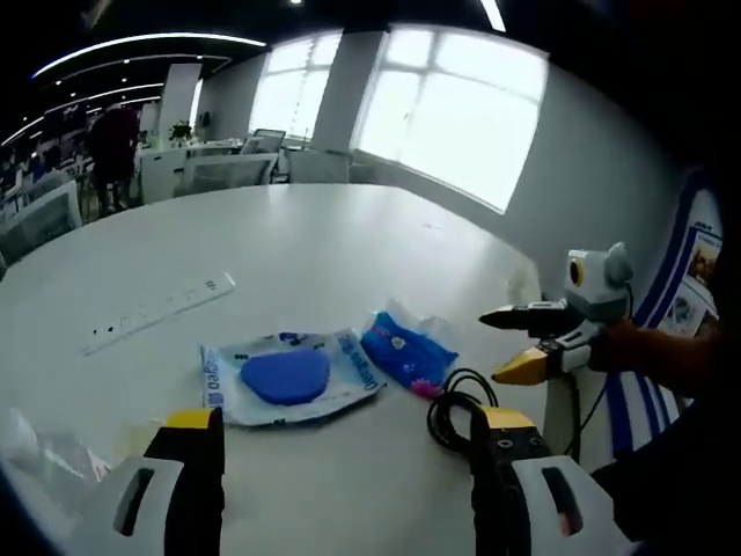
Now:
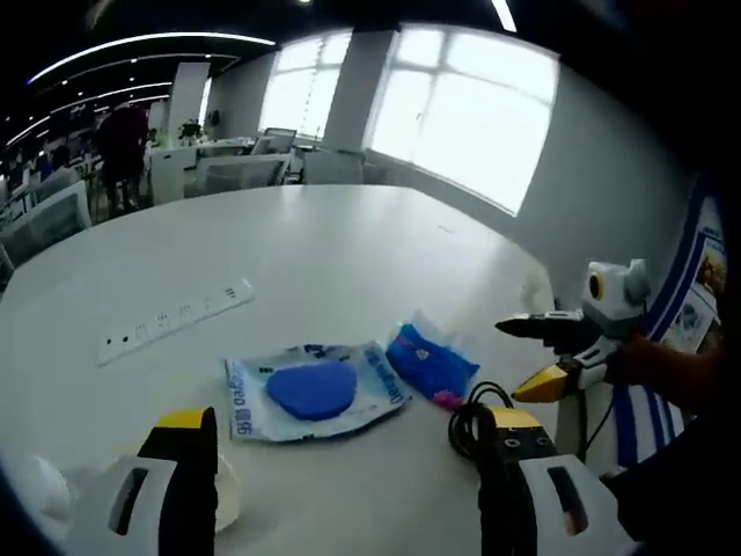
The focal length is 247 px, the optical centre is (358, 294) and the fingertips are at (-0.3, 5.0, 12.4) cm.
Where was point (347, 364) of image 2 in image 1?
[321, 351]
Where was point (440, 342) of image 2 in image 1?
[416, 329]
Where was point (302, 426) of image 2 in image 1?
[274, 411]
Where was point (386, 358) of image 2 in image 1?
[360, 346]
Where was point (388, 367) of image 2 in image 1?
[363, 355]
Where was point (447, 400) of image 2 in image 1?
[425, 388]
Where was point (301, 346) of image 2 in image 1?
[277, 335]
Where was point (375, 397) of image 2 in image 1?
[349, 384]
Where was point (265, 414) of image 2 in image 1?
[238, 399]
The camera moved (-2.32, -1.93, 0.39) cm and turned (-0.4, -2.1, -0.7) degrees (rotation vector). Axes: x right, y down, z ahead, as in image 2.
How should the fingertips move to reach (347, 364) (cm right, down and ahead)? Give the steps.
Match in image 1: (321, 351)
Lens distortion: too large to triangulate
Estimated depth ≈ 31.7 cm
Right of the camera ≈ -1.4 cm
Down from the camera ≈ 9.3 cm
From the fingertips = (right, down, depth) − fingertips = (-1.4, 9.3, 31.7) − (-0.3, 5.0, 12.4) = (-1.1, 4.3, 19.3) cm
Between the fingers? no
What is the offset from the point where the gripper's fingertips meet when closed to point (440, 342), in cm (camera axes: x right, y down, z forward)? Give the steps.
Match in image 1: (416, 329)
Lens distortion: too large to triangulate
Estimated depth ≈ 34.0 cm
Right of the camera ≈ 12.0 cm
Down from the camera ≈ 7.0 cm
From the fingertips = (right, down, depth) − fingertips = (12.0, 7.0, 34.0) − (-0.3, 5.0, 12.4) = (12.3, 2.0, 21.6) cm
Between the fingers? no
